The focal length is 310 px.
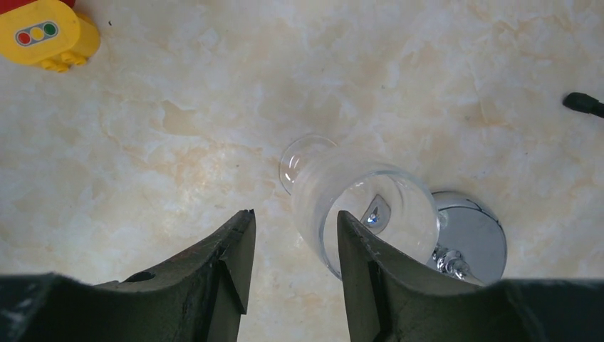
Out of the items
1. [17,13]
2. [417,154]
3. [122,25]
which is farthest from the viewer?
[417,154]

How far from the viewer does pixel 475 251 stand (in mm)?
335

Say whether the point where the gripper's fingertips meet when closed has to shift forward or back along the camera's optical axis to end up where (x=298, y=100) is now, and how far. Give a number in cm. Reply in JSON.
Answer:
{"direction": "forward", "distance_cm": 15.1}

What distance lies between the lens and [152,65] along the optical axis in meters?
0.276

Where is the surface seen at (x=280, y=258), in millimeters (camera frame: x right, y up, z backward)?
(-23, -91, -325)

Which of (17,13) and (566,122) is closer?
(17,13)

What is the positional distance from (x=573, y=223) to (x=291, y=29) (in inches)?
15.84

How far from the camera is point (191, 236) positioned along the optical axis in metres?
0.308

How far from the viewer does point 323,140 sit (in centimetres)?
31.0

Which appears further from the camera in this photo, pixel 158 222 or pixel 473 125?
pixel 473 125

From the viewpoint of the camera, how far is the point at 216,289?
0.261ft

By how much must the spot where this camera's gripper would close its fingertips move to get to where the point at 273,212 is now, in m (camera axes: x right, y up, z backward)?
(-0.025, -0.020, -0.167)

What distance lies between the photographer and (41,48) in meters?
0.234

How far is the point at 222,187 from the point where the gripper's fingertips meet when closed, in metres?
0.172

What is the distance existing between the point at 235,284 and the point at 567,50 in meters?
0.423

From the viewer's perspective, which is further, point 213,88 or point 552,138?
point 552,138

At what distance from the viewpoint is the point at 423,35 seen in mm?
306

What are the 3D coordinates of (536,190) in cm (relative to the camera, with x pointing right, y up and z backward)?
(27.5, -2.1, -35.7)

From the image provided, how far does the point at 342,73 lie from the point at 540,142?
0.805ft

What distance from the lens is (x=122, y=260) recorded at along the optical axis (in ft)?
0.991

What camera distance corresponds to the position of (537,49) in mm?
327

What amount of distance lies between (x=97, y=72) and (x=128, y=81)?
2.6cm

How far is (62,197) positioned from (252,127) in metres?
0.189

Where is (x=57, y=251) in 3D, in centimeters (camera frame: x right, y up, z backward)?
(-23.5, -7.6, -29.2)

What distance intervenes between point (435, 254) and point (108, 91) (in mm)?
359

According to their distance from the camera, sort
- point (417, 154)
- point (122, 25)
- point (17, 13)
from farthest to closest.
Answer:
point (417, 154) → point (122, 25) → point (17, 13)

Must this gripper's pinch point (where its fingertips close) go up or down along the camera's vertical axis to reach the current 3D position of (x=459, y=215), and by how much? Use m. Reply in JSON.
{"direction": "down", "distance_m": 0.025}
